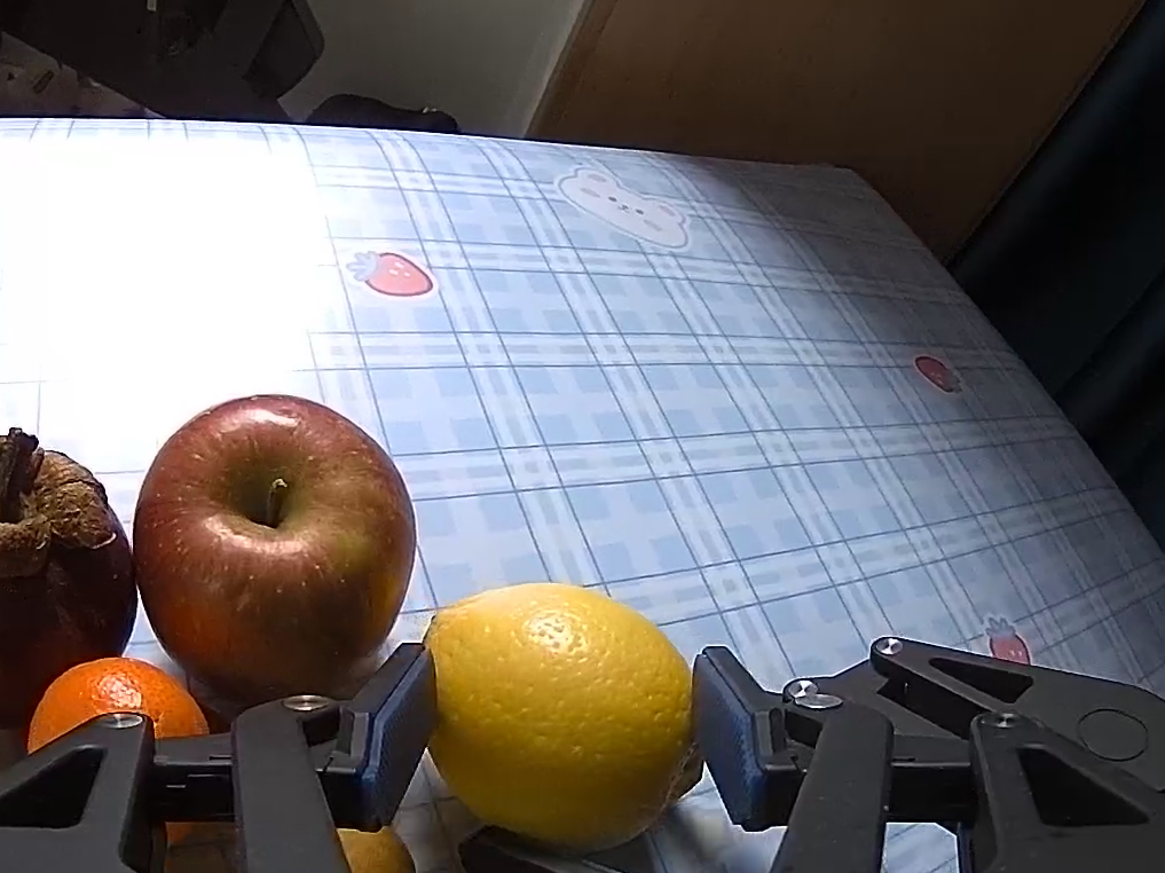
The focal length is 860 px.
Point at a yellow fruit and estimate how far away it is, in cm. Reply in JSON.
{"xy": [560, 738], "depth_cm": 13.5}
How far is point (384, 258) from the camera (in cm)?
28.2
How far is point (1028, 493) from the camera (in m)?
0.35
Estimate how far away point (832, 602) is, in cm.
26.1
